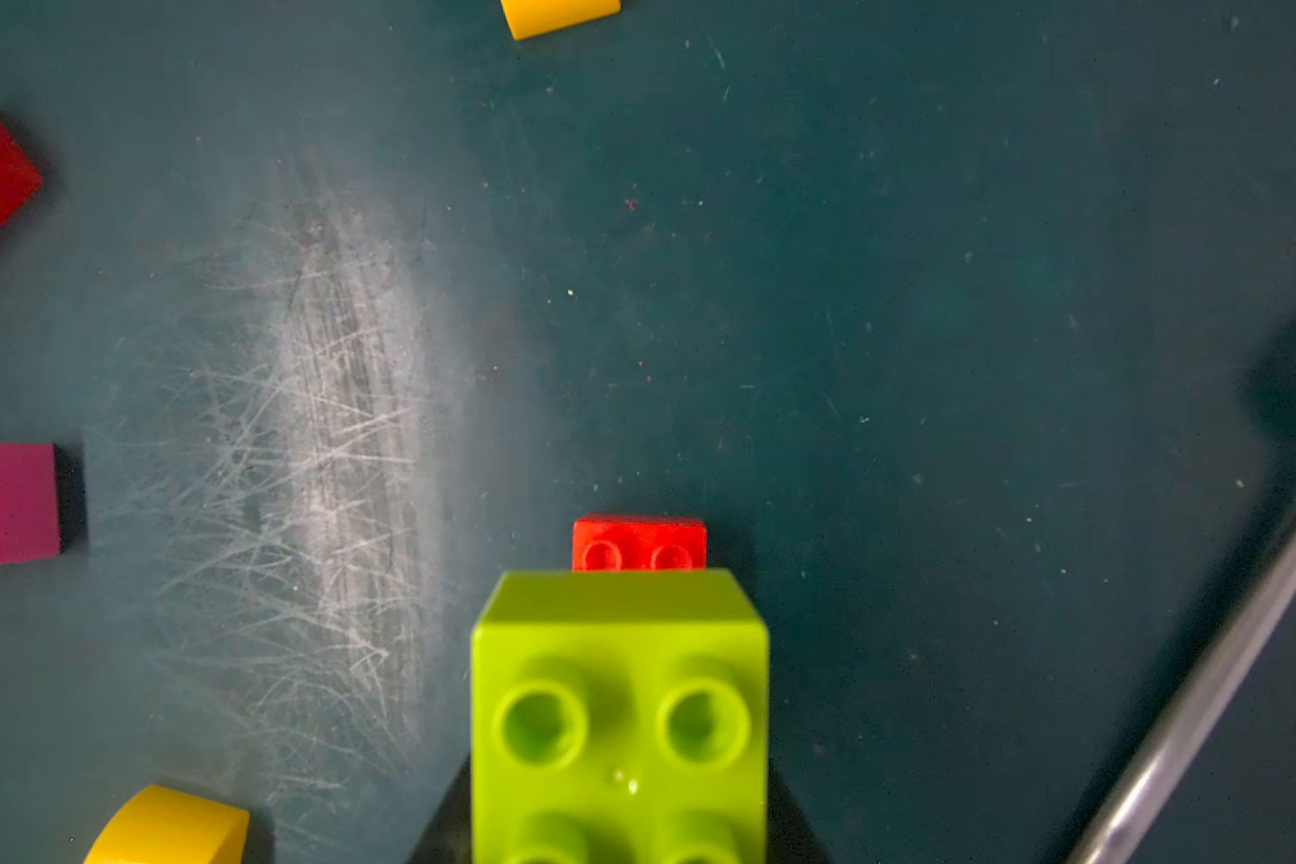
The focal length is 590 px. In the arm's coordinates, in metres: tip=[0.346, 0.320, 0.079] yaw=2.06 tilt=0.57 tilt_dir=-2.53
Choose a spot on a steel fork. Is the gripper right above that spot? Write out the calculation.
Steel fork: at (1206, 683)
Where the gripper would land: (602, 762)
Gap right in the picture ≈ 0.139 m
Gap up in the picture ≈ -0.001 m
Picture right, in the arm's axes = (cos(yaw), sin(yaw)) = (cos(2.06), sin(2.06)) = (-0.470, 0.883)
Picture up, in the arm's axes = (-sin(yaw), cos(yaw)) = (-0.883, -0.470)
Move = gap right × picture right + gap up × picture up = 0.139 × (-0.470, 0.883) + (-0.001) × (-0.883, -0.470) = (-0.064, 0.123) m
Target = tip + move = (0.346, 0.320) + (-0.064, 0.123) = (0.282, 0.443) m
Length of the move = √((-0.064)² + 0.123²) = 0.139 m
Lined up (within 0.02 m)? 0.139 ≥ 0.02, so no
